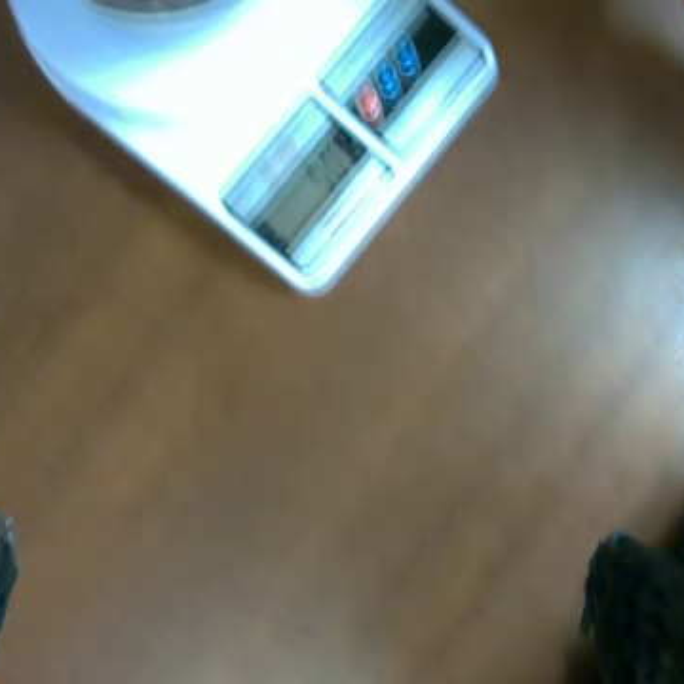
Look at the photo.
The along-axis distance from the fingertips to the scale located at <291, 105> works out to 242 millimeters.
